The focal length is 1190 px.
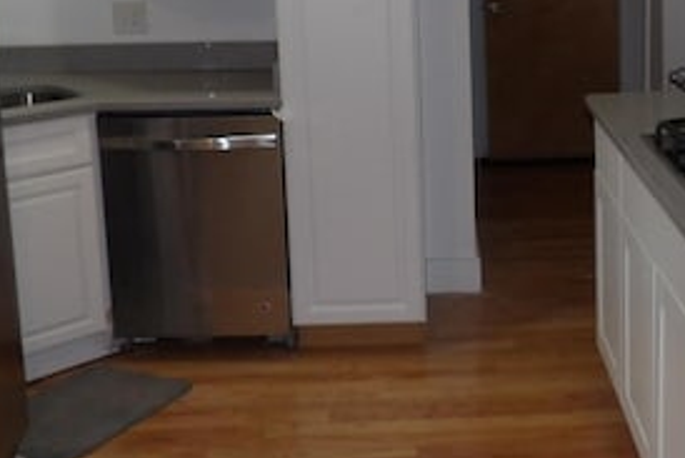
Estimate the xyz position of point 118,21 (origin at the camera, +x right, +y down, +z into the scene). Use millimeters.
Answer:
(-805, -755, 4380)

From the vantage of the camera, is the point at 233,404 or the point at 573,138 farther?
the point at 573,138

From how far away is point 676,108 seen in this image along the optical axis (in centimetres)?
330

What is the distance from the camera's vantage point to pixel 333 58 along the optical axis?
12.5ft

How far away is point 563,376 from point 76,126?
1.73m

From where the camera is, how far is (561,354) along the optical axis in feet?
12.9

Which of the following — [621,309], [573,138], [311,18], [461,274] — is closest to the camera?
[621,309]

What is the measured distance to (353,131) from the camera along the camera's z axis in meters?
3.88

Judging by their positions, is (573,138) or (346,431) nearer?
(346,431)

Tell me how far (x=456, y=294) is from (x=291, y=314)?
2.57ft

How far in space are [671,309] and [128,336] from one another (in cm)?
218

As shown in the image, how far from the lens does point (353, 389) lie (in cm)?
380

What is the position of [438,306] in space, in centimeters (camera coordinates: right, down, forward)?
(36, 29, 445)

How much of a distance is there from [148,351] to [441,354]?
994 mm

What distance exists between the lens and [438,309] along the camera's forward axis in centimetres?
442

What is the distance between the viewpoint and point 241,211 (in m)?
3.96

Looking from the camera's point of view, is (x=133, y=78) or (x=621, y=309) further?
(x=133, y=78)

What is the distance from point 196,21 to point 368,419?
5.41 feet

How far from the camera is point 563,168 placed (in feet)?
21.0

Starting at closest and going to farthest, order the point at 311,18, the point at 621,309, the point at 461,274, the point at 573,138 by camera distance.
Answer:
the point at 621,309, the point at 311,18, the point at 461,274, the point at 573,138

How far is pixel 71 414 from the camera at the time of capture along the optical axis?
12.3ft

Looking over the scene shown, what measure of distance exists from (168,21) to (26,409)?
5.11 ft

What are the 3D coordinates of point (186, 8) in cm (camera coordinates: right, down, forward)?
(-56, -80, 436)
